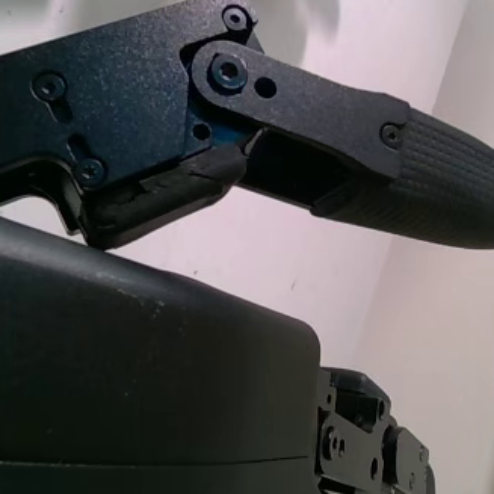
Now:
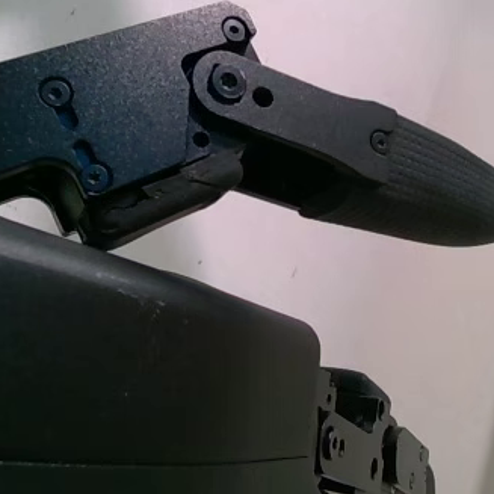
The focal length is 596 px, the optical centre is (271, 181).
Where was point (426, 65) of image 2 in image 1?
[424, 76]
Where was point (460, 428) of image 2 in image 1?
[464, 446]
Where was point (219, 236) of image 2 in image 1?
[215, 245]
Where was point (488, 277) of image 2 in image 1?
[491, 290]
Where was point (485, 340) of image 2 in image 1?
[489, 355]
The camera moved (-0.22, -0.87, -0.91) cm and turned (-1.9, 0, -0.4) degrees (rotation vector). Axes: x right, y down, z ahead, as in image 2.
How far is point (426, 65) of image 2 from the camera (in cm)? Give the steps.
In image 1: (424, 76)
Lens distortion: small
Without the rotation = (424, 76) rotated by (1.9, 0, 0.4) degrees = (426, 57)
Shift in y = 57 − 65 = -8 px, too small to triangulate
Estimated depth ≈ 71.2 cm
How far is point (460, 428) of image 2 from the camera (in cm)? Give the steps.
In image 1: (464, 446)
Lens distortion: small
Without the rotation = (464, 446) rotated by (1.9, 0, 0.4) degrees = (460, 424)
Shift in y = 424 − 428 = -4 px, too small to triangulate
Estimated depth ≈ 74.4 cm
